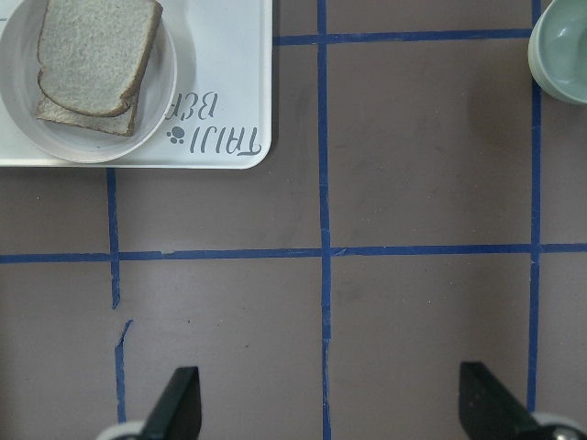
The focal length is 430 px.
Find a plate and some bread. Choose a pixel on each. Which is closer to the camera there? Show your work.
Plate: pixel (74, 144), depth ≈ 48.9 cm
Bread: pixel (94, 41), depth ≈ 43.5 cm
Comparison: 43.5 < 48.9
Answer: bread
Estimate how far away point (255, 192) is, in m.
0.49
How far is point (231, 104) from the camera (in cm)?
48.0
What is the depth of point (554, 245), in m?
0.48
